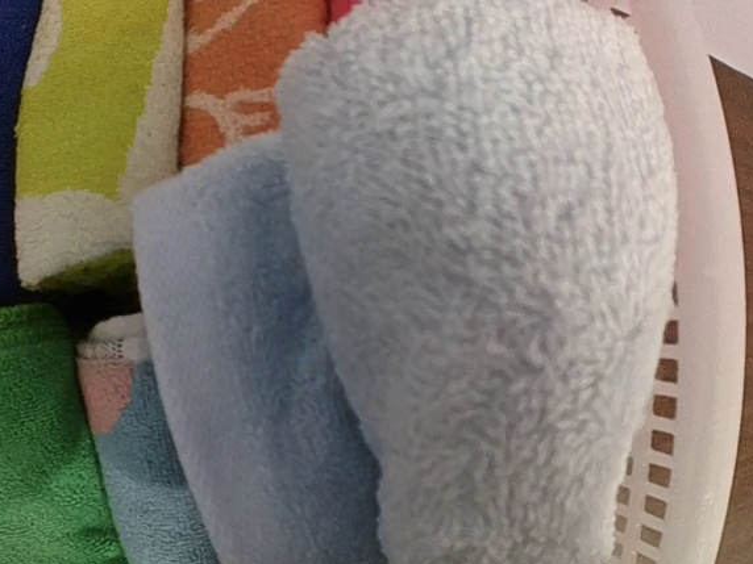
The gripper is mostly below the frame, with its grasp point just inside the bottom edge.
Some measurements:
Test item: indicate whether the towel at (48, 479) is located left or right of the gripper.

left

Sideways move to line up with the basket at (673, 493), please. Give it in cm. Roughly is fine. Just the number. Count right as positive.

7

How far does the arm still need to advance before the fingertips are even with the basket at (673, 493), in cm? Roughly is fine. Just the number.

1

